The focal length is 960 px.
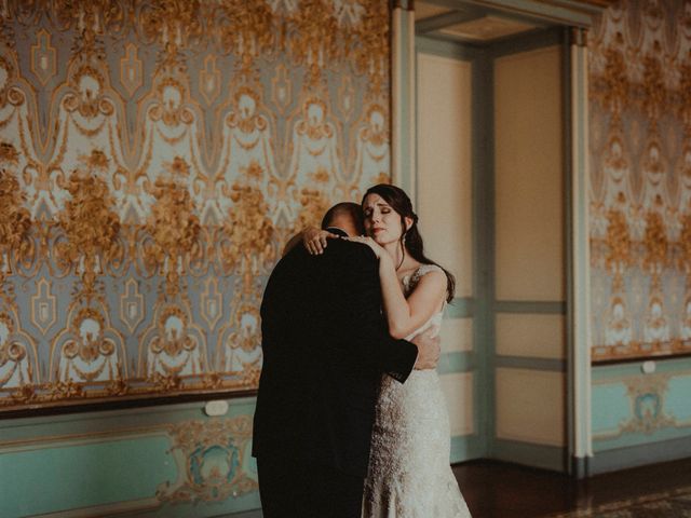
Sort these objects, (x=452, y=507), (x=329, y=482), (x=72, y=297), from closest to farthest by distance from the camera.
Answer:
(x=329, y=482)
(x=452, y=507)
(x=72, y=297)

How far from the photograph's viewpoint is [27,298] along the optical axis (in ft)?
13.3

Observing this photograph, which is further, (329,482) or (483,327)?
(483,327)

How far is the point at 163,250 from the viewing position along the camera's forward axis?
4438 mm

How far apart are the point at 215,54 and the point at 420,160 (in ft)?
7.06

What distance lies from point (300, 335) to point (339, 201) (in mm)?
2158

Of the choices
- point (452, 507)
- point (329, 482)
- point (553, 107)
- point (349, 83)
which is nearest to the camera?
point (329, 482)

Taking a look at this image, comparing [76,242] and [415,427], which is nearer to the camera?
[415,427]

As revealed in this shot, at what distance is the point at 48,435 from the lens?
409cm

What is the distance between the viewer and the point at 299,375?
2945mm

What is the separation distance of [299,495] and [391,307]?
70cm

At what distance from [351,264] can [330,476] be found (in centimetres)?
66

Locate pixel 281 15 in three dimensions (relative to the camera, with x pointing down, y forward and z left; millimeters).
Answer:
(-1230, 4859, 325)

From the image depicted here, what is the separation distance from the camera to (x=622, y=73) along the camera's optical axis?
6.57 metres

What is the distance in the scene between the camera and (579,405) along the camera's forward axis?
612cm

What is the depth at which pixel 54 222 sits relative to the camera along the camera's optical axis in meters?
4.12

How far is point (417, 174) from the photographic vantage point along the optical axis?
21.0ft

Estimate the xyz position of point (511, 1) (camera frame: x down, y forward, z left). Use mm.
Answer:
(-1533, 5727, -987)

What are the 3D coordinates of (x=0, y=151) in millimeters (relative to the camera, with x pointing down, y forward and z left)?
(-445, 3988, 1430)

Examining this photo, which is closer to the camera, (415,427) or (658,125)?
(415,427)

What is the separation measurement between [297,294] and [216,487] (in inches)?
79.2

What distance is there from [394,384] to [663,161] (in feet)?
13.7

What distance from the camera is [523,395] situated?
6414 mm
